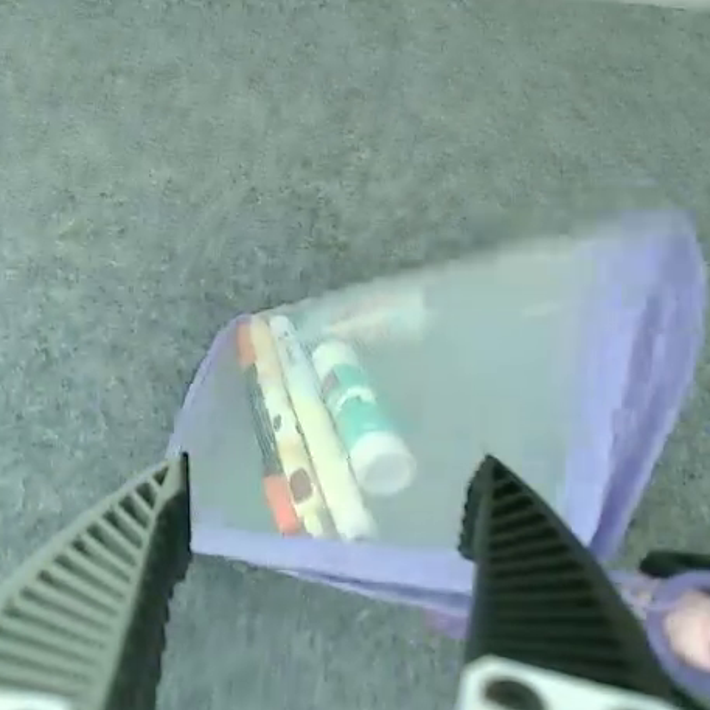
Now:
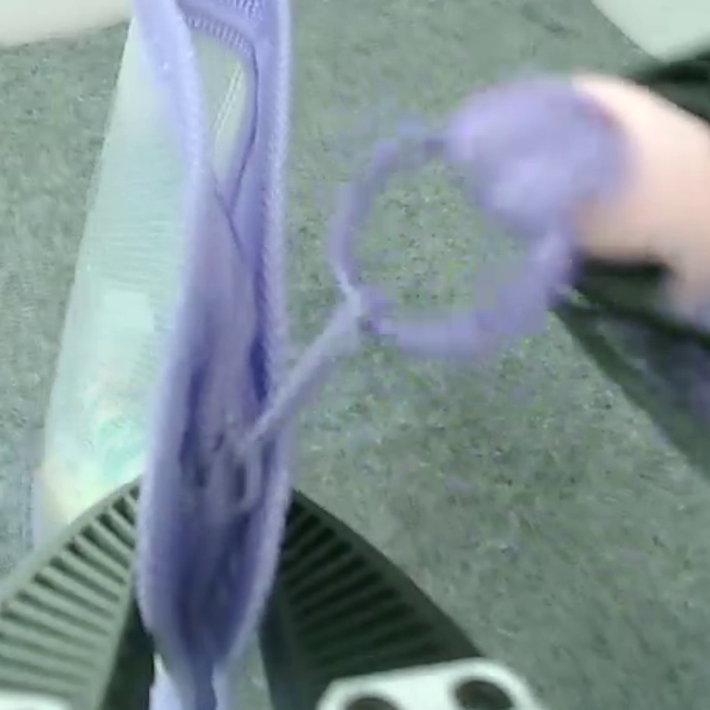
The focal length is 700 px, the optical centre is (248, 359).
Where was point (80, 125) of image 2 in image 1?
[344, 67]
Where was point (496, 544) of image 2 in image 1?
hidden
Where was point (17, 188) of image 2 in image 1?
[277, 111]
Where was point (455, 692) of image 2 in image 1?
on the gripper
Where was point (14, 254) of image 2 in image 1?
[259, 169]
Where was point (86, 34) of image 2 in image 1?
out of view
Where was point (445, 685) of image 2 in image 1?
on the gripper
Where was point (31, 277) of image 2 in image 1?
[266, 194]
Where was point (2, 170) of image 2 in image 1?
[270, 89]
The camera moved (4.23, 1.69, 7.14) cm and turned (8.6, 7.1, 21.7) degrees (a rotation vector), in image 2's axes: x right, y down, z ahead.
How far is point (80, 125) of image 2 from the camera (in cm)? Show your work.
Same point in image 1: (344, 67)
Lens distortion: small
Without the rotation = (344, 67) rotated by (-8.6, -7.1, -21.7) degrees = (166, 184)
Shift in x = 166 − 80 = 86 px
Pixels from centre = 166 − 248 = -82 px
Depth = (focal length × move right − pixels from centre × move ahead) ÷ shift = (700 × 4.23 − (-82) × 7.14) ÷ 86 = (2961 − (-585.48)) ÷ 86 = 3546.48 ÷ 86 = 41.2 cm
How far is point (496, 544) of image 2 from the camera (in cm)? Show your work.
Same point in image 1: hidden, so can't triangulate
Depth ≈ 31.5 cm
